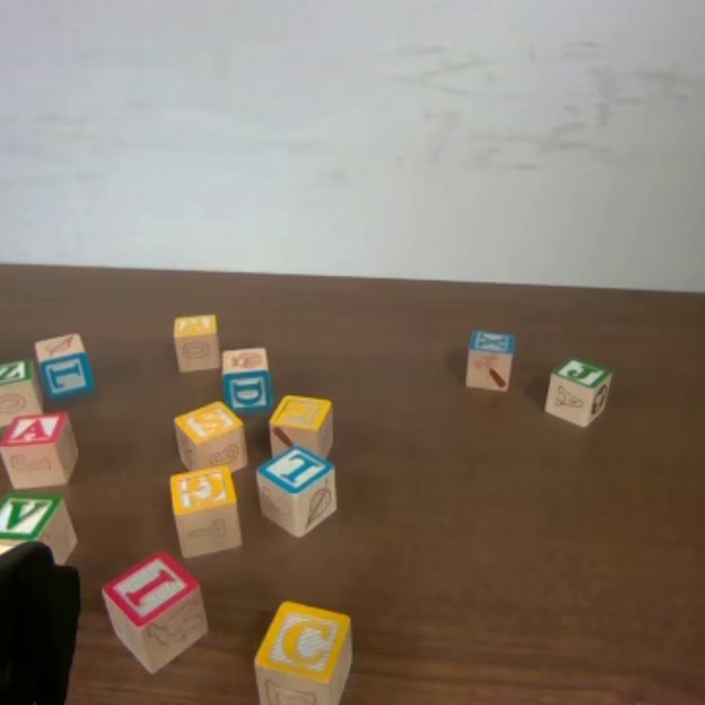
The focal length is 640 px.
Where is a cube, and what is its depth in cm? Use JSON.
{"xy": [151, 596], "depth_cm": 26.2}
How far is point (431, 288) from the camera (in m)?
0.61
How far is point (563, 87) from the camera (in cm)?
52.7
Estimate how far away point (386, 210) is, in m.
0.59
